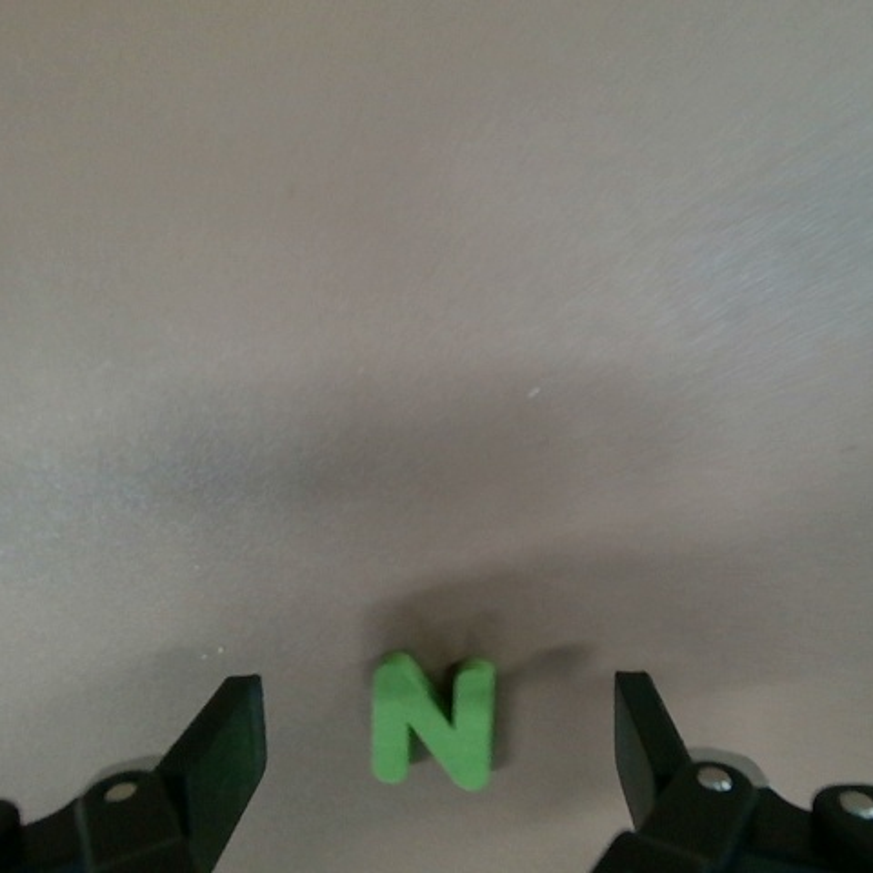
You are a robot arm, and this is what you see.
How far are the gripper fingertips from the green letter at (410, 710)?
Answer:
13 mm
